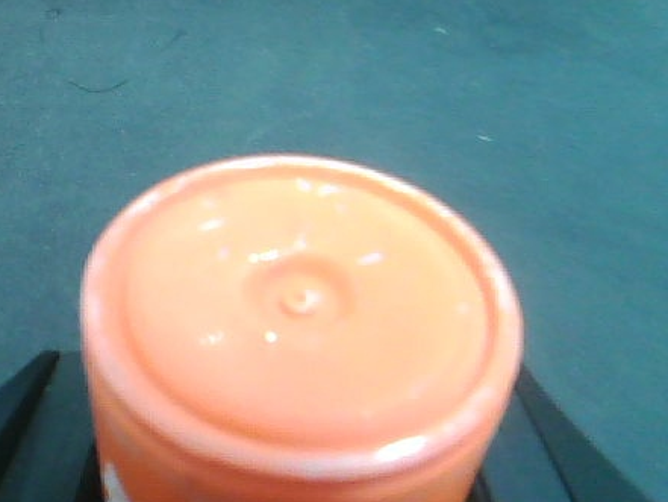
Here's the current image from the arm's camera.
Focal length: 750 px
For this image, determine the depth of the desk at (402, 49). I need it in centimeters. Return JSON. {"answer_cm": 53.1}
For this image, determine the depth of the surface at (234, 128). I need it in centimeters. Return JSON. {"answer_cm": 46.6}
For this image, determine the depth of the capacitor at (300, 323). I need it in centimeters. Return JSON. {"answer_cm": 8.4}
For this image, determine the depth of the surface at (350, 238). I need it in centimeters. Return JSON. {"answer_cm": 9.4}
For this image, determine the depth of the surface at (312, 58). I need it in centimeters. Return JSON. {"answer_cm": 51.6}
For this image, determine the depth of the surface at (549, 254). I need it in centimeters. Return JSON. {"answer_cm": 43.2}
